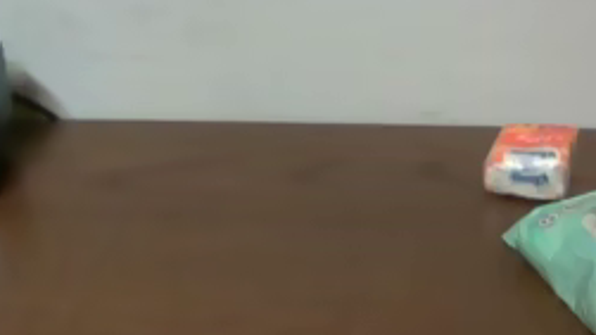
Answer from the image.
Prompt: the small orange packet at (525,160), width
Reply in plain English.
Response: 5.2 cm or so.

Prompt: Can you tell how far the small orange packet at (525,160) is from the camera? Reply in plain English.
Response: The depth is 50.2 cm.

